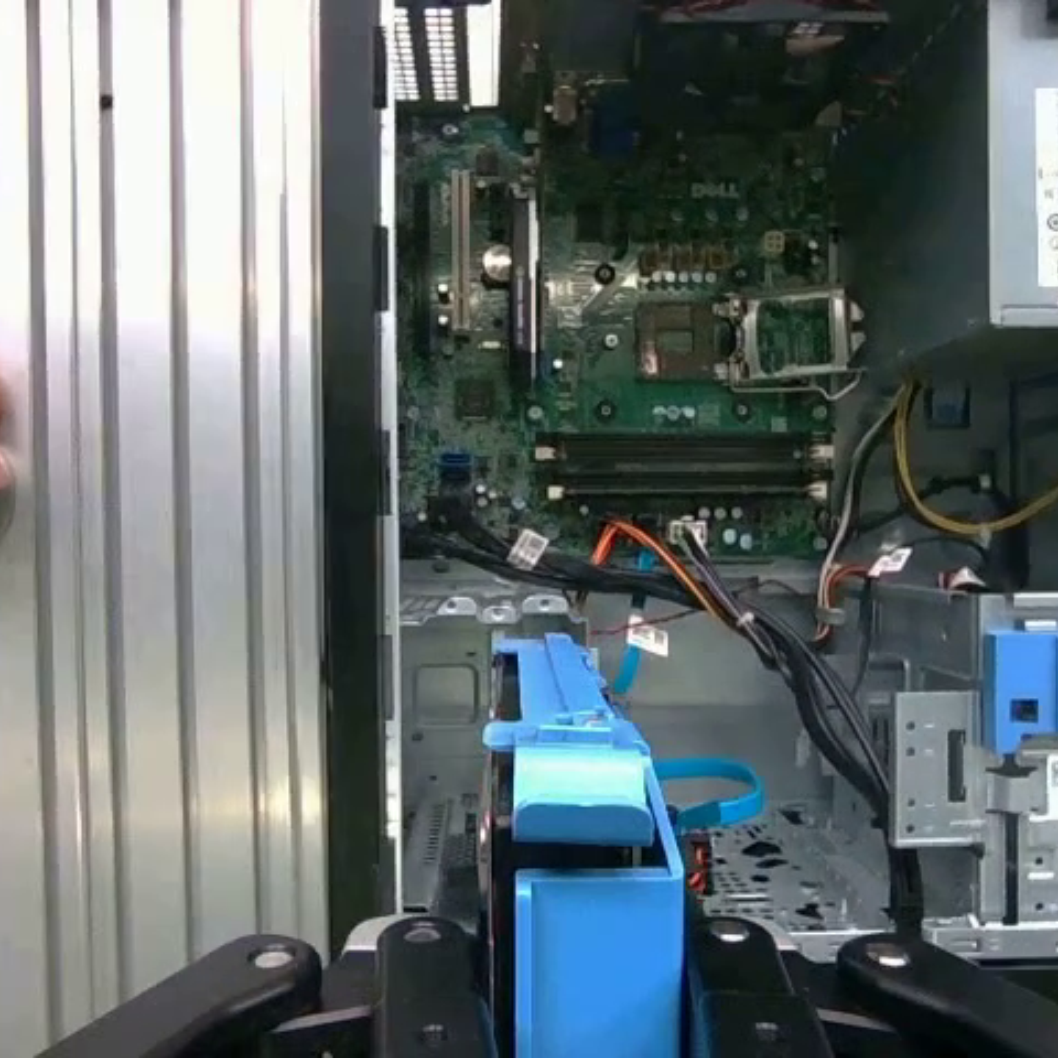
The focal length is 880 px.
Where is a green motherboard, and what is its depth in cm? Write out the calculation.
Location: (624, 329)
Endpoints: (612, 515), (628, 150)
Size in pixels = √((628 − 612)² + (515 − 150)²) = 365 px
Real size ≈ 20.1 cm
Distance = focal length × real size ÷ size in pixels = 880 × 20.1 ÷ 365 = 48.5 cm
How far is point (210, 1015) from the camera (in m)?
0.093
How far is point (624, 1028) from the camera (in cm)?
10.8
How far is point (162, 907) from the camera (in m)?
0.495
